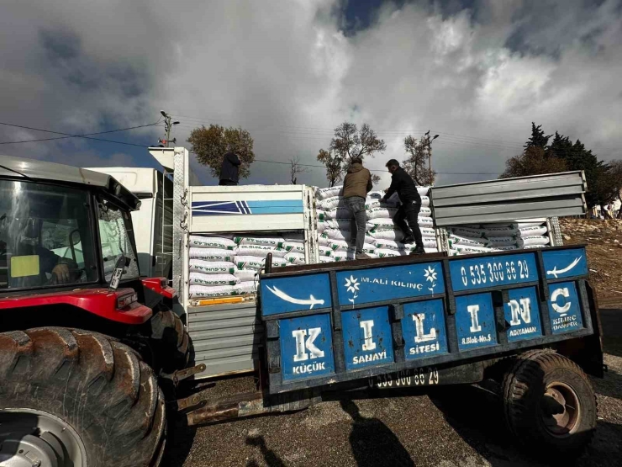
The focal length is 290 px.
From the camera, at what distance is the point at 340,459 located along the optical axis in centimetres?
243

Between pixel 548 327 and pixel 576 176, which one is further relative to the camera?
pixel 576 176

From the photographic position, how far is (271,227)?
4188 millimetres

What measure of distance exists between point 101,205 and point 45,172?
0.51 metres

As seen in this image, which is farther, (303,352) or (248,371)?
(248,371)

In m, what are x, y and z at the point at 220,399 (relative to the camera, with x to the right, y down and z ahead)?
(-0.78, 1.42, 2.52)

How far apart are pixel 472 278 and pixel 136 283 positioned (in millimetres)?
3252

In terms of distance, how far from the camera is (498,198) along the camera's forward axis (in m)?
4.70

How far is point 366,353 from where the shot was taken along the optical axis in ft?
7.72

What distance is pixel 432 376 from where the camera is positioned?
2582 millimetres

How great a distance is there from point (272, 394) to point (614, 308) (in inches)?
345

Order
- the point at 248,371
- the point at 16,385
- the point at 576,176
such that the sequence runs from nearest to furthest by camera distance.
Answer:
the point at 16,385
the point at 248,371
the point at 576,176

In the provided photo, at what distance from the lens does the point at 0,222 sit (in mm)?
1976

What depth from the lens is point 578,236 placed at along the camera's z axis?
12141mm

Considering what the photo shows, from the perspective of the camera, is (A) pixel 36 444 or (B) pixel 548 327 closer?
(A) pixel 36 444

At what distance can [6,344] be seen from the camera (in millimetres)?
1677

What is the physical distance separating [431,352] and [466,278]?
0.70 metres

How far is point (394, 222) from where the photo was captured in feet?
15.7

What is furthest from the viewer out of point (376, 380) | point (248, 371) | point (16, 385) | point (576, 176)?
point (576, 176)

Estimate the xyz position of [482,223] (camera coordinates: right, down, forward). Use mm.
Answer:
(2846, -167, 4867)

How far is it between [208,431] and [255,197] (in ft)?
9.15

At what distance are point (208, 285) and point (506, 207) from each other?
4.70 metres

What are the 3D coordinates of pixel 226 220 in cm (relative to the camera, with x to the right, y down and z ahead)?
(-118, -18, 411)
